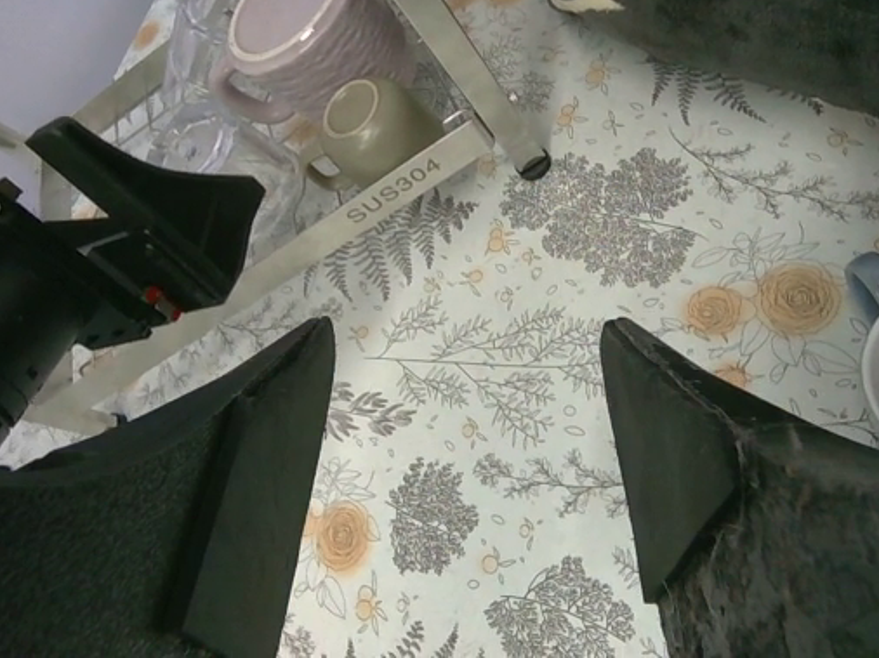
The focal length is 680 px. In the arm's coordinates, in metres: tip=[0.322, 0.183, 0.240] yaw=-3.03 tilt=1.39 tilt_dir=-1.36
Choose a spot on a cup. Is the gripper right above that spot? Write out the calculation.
Cup: pixel (379, 127)
Spot straight below the gripper: (686, 485)
Gap right in the image ~ -0.121 m
Gap up in the image ~ 0.186 m
Image right, in the arm's axes = (cos(yaw), sin(yaw)) = (cos(-3.03), sin(-3.03)) = (-0.994, -0.111)
Image up, in the arm's axes = (-sin(yaw), cos(yaw)) = (0.111, -0.994)
Move = gap right * image right + gap up * image up = -0.121 * (-0.994, -0.111) + 0.186 * (0.111, -0.994) = (0.141, -0.171) m
Target = tip + move = (0.322, 0.183) + (0.141, -0.171) = (0.463, 0.012) m
Length of the move = sqrt(0.141**2 + (-0.171)**2) = 0.222 m
Lined up (within 0.02 m)? 0.222 >= 0.02, so no
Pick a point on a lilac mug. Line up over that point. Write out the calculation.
Lilac mug: pixel (317, 28)
Spot straight below the gripper: (686, 485)
Gap right in the image ~ -0.143 m
Gap up in the image ~ 0.238 m
Image right, in the arm's axes = (cos(yaw), sin(yaw)) = (cos(-3.03), sin(-3.03)) = (-0.994, -0.111)
Image up, in the arm's axes = (-sin(yaw), cos(yaw)) = (0.111, -0.994)
Move = gap right * image right + gap up * image up = -0.143 * (-0.994, -0.111) + 0.238 * (0.111, -0.994) = (0.169, -0.221) m
Target = tip + move = (0.322, 0.183) + (0.169, -0.221) = (0.491, -0.038) m
Length of the move = sqrt(0.169**2 + (-0.221)**2) = 0.278 m
Lined up already (within 0.02 m)? 0.278 >= 0.02, so no
